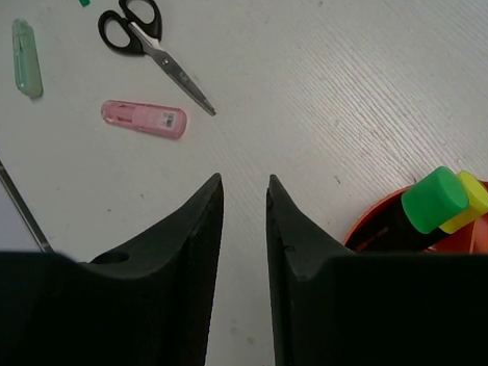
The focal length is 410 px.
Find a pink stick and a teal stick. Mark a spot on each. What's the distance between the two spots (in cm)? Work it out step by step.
Pink stick: at (145, 119), depth ≈ 37.4 cm
Teal stick: at (26, 59), depth ≈ 40.6 cm
Gap across the image ≈ 14.3 cm
Depth gap = 40.6 - 37.4 = 3.2 cm
Distance = √(gap across the image² + depth gap²) = √(14.3² + 3.2²) = 14.7 cm
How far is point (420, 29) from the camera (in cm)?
35.3
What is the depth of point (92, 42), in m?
0.415
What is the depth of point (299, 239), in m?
0.088
